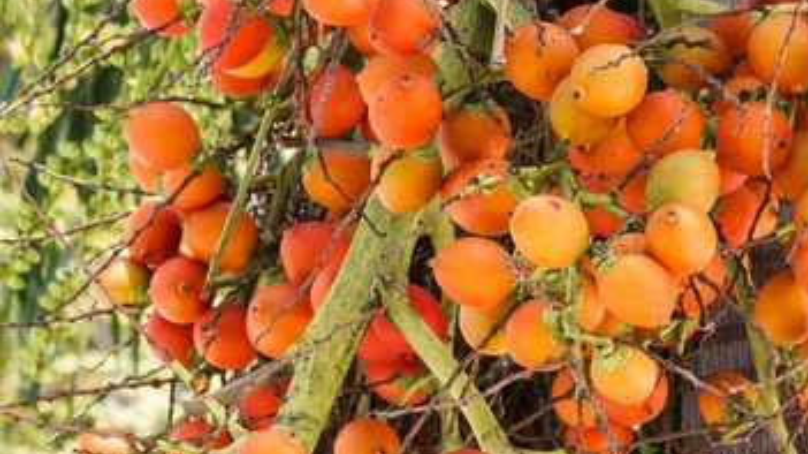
distance camera to the fruit bunch (feet) ... 4.7
the green stem at pixel (339, 326) breadth (feet) ... 0.1
camera depth of the green stem at pixel (339, 326) (feet) ... 4.5
